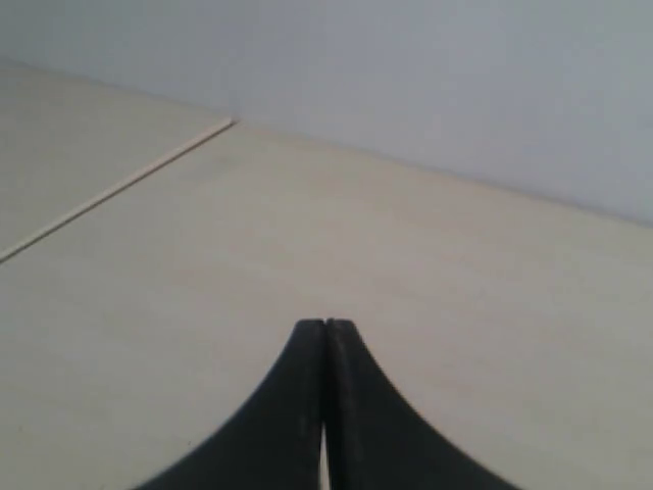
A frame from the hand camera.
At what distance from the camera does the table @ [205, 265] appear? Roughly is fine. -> 0.45 m.
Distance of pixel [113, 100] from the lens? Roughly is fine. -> 0.77 m.
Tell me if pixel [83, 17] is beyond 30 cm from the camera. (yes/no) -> Yes.
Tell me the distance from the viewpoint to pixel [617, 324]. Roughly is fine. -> 0.45 m.
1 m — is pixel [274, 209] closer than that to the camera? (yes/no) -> Yes.
